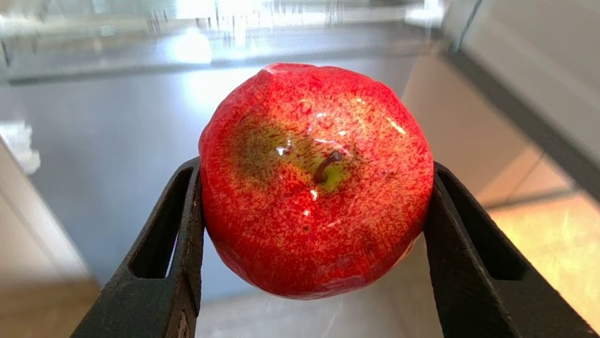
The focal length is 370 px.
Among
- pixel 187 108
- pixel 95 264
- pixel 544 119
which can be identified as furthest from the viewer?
pixel 95 264

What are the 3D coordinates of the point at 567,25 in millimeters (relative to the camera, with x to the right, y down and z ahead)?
(213, -114, 303)

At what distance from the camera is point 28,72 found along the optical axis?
423 millimetres

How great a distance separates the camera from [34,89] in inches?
17.28

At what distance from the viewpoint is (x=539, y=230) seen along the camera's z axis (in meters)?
1.32

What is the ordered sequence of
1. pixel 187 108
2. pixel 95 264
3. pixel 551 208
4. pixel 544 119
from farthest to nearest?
1. pixel 551 208
2. pixel 95 264
3. pixel 187 108
4. pixel 544 119

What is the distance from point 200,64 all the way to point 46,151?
0.843ft

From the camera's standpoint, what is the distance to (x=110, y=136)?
52.0 centimetres

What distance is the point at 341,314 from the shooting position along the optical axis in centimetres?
102.7

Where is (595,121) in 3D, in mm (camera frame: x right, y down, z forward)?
(232, -37, 298)

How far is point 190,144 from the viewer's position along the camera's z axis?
0.58 metres

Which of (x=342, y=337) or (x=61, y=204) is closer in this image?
(x=61, y=204)

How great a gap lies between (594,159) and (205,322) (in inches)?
36.38

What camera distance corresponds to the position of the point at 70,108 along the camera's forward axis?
1.543ft

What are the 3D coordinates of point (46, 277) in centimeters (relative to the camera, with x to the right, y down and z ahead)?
(-60.9, 26.0, 83.4)

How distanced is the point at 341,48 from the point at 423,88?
0.791 feet

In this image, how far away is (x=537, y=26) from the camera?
12.85 inches

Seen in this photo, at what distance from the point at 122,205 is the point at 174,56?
11.97 inches

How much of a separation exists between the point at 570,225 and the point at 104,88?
1.55m

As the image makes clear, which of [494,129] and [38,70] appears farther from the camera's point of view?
[494,129]

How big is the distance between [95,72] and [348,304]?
0.88 metres

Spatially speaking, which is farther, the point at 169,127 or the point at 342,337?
the point at 342,337

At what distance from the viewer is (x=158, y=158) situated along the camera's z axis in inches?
22.68
